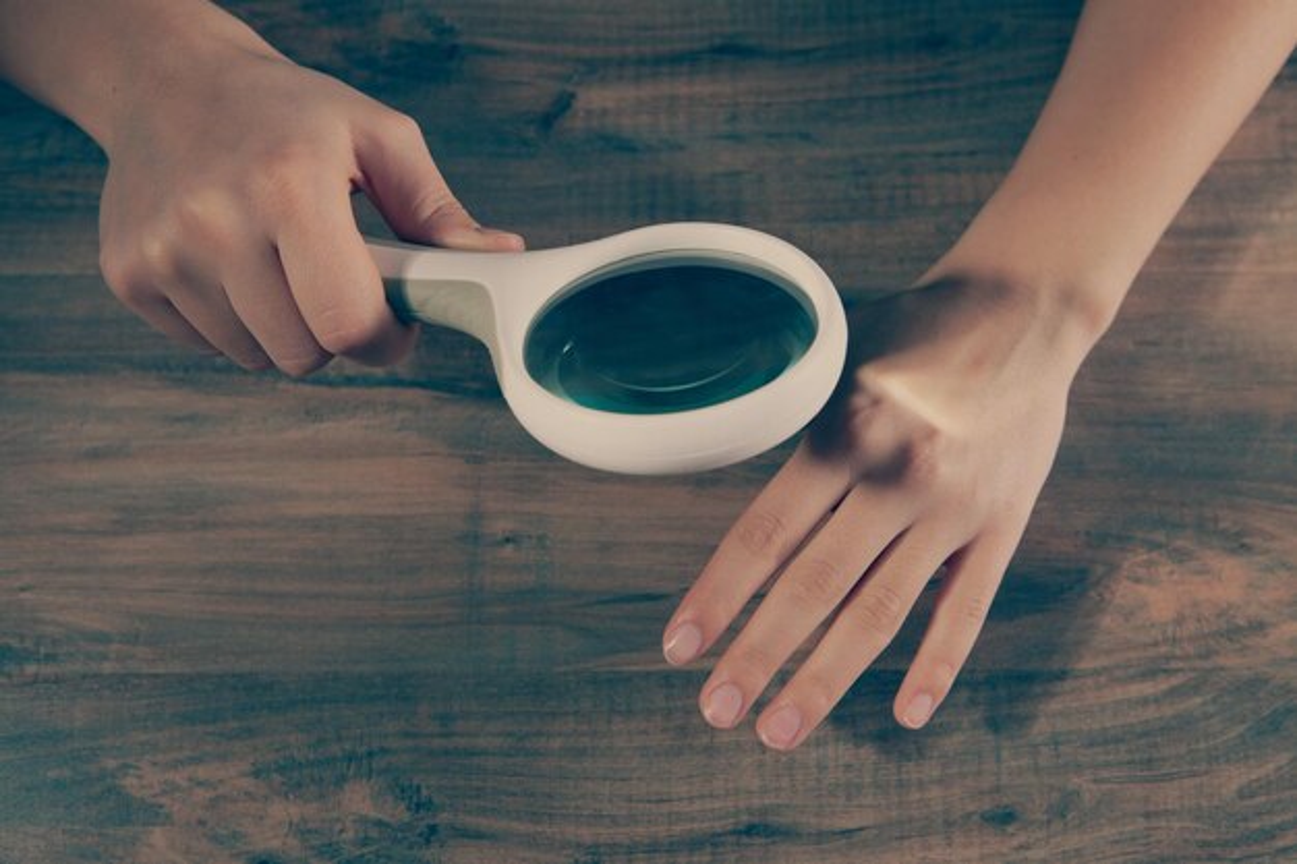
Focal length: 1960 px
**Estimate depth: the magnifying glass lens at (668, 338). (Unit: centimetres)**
58.2 centimetres

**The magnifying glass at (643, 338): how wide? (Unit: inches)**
2.9 inches

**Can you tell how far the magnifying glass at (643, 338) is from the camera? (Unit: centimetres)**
58.2 centimetres

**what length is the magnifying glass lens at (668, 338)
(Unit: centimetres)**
8.6 centimetres

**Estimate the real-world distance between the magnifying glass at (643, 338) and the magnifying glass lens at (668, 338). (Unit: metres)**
0.007 metres

